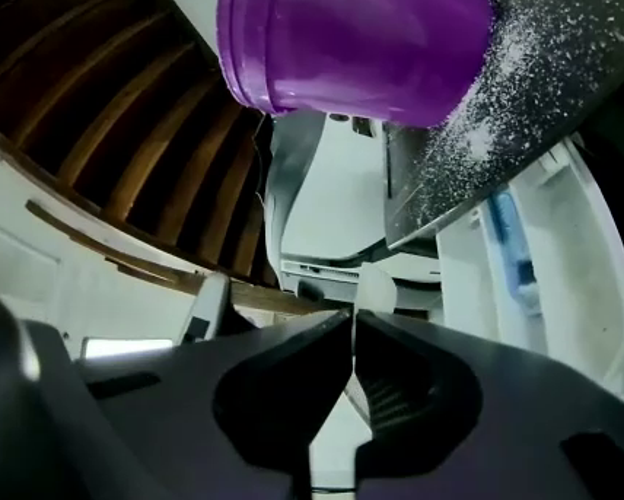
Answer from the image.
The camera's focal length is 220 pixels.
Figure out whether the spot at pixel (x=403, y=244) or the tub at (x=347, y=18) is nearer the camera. tub at (x=347, y=18)
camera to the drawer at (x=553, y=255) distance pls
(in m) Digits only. 0.089
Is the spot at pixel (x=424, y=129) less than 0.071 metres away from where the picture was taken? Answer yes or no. No
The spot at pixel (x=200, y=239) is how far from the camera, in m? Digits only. 1.316
